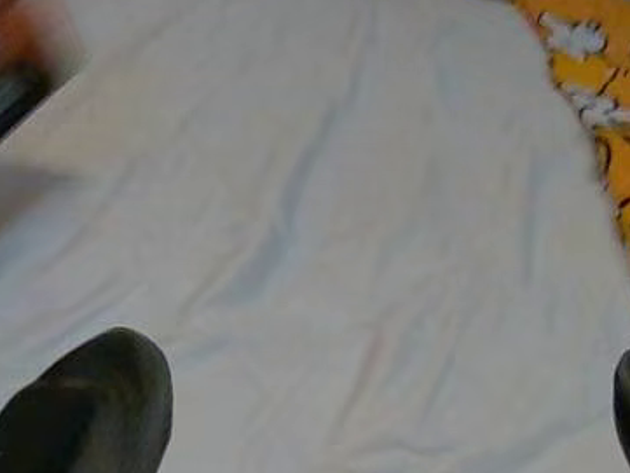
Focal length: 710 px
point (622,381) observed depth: 3.9in.
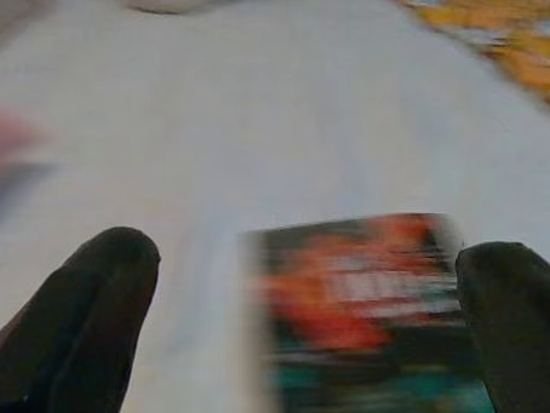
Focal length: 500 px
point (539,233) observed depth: 15.5in.
